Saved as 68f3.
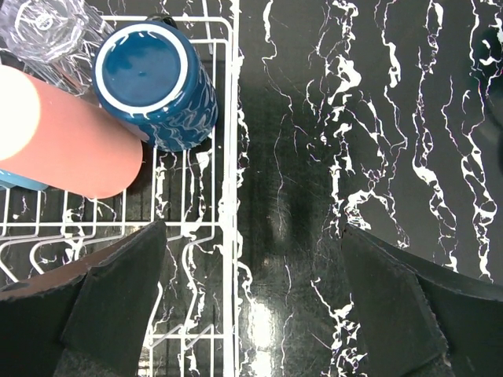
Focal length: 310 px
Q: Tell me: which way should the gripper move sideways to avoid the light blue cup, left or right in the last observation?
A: Right.
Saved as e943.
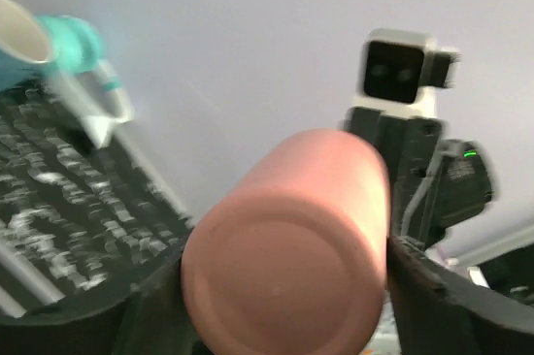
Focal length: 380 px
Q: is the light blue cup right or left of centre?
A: Left.
